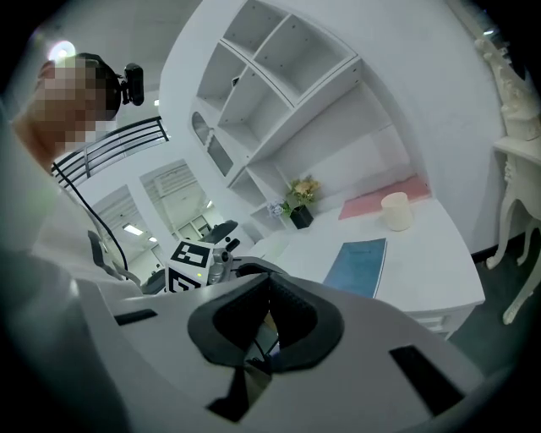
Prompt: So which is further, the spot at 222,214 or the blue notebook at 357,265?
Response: the spot at 222,214

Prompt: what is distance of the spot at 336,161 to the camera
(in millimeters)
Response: roughly 623 millimeters

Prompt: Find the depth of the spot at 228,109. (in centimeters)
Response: roughly 58.4 centimeters

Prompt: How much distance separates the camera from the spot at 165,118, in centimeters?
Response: roughly 162.4 centimeters

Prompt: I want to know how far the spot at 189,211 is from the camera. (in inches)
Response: roughly 169.3 inches

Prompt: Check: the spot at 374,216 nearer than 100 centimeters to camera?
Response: yes

